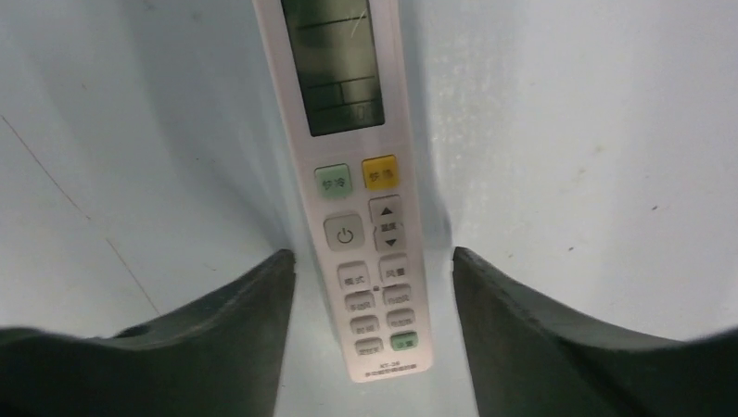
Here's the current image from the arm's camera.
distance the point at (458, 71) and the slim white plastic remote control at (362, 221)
~0.057 m.

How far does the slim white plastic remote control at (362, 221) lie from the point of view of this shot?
~0.123 m.

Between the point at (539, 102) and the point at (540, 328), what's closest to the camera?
The point at (540, 328).

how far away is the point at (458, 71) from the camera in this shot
~0.127 m.

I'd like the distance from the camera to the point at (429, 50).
~0.124 m.

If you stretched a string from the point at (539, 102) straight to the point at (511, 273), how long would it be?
~0.071 m.

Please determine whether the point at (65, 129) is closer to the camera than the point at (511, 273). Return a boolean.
True

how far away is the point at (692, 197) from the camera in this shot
~0.159 m.

